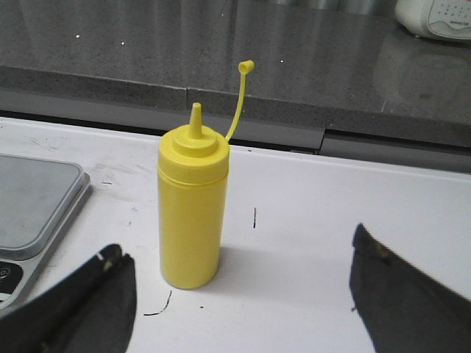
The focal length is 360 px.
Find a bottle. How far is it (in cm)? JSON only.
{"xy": [193, 151], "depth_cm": 28.8}
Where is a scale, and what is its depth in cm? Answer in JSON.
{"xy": [43, 193], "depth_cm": 42.4}
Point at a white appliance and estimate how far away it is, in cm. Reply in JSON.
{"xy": [444, 20], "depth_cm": 81.6}
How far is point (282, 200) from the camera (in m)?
0.51
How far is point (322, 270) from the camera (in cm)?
41.9
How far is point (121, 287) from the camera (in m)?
0.10
